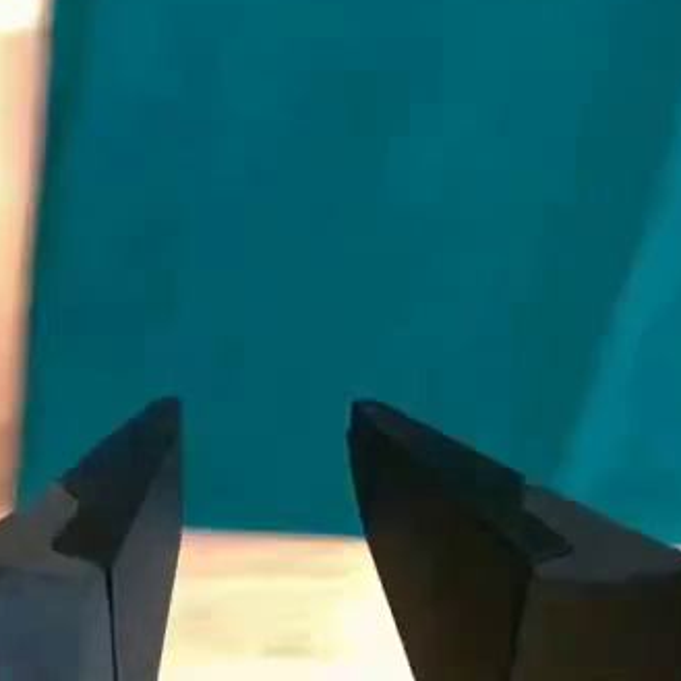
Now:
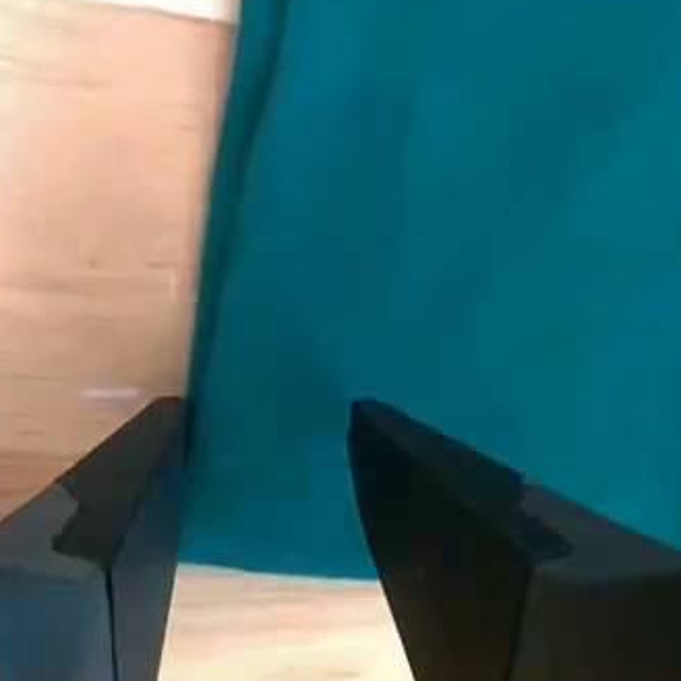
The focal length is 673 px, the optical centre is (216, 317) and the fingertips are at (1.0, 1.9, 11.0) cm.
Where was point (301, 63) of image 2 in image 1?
[107, 64]
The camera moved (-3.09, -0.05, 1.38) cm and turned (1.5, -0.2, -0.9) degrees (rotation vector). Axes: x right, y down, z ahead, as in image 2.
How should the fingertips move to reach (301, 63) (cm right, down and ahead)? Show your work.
In image 1: (107, 64)
Lens distortion: small
Without the rotation = (107, 64) rotated by (-1.5, 0.2, 0.9) degrees = (114, 82)
Disparity in x = 114 − 301 = -187 px
Pixels from centre = 114 − 216 = -102 px
Depth = (focal length × move right − pixels from centre × move ahead) ÷ disparity = (673 × (-3.09) − (-102) × 1.38) ÷ (-187) = (-2079.57 − (-140.76)) ÷ (-187) = -1938.81 ÷ (-187) = 10.4 cm
Right of the camera = (x − centre x) × depth ÷ focal length = (301 − 216) × 10.4 ÷ 673 = 1.3 cm
Down from the camera = (y − centre y) × depth ÷ focal length = (63 − 317) × 10.4 ÷ 673 = -3.9 cm
Offset = (right, down, depth) − fingertips = (1.3, -3.9, 10.4) − (1.0, 1.9, 11.0) = (0.3, -5.8, -0.6) cm
Between the fingers? no
